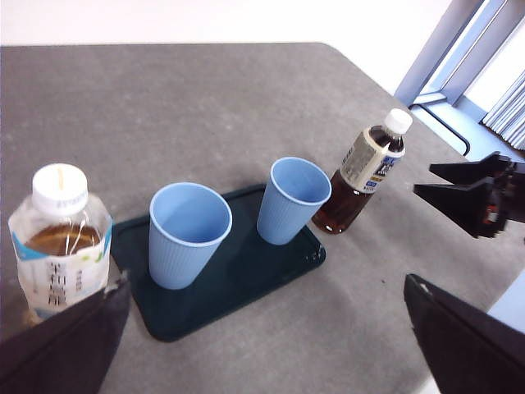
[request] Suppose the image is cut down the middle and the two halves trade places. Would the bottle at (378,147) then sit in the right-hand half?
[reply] no
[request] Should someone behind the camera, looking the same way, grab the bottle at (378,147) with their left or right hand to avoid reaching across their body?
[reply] right
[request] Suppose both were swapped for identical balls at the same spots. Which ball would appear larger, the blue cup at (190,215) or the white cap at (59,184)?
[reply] the white cap
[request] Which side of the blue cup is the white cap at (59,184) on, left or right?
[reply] left
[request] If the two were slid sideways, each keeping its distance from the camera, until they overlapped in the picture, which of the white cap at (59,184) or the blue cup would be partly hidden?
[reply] the blue cup
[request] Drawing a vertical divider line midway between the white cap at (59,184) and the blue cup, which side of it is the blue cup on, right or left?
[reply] right
